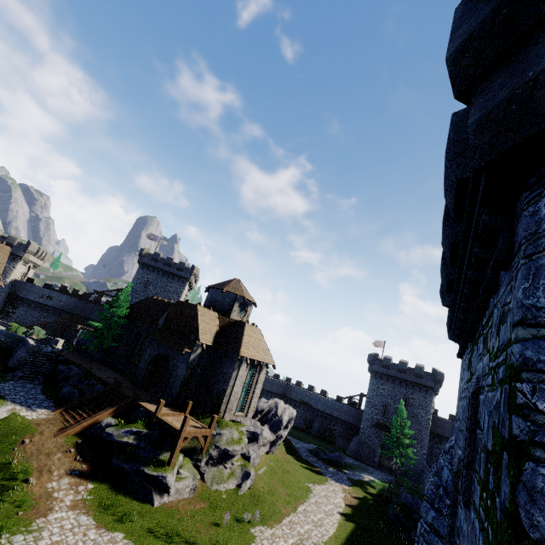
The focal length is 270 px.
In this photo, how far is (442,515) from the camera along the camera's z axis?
7941 mm

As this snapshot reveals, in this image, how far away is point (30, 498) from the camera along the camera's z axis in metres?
14.1

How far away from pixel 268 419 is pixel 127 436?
594 inches

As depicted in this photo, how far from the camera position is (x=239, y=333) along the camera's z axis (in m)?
27.6

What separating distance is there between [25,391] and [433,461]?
2108 inches

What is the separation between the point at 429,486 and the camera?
898 cm

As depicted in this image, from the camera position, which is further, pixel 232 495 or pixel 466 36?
pixel 232 495

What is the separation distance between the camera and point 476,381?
16.6 feet

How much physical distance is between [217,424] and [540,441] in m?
24.4

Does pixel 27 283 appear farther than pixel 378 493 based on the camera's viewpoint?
Yes

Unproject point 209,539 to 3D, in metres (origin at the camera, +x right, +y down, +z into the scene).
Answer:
(-3.59, 15.31, 15.62)

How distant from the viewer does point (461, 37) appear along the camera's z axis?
382cm

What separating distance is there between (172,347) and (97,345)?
1162cm

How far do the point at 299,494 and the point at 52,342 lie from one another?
36.1 meters

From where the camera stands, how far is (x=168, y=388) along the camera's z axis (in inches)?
959

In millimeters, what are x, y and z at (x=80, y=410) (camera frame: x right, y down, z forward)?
(-14600, 10521, 20719)

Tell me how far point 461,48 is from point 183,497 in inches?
974

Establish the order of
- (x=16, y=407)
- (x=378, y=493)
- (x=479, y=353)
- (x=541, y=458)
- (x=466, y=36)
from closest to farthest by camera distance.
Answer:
(x=541, y=458), (x=466, y=36), (x=479, y=353), (x=16, y=407), (x=378, y=493)

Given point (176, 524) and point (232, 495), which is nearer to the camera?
point (176, 524)

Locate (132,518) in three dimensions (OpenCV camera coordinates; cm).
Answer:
(-786, 1379, 1530)

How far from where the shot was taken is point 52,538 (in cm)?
1247

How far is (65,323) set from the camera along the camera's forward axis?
48375 millimetres

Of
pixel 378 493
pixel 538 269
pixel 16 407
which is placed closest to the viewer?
pixel 538 269
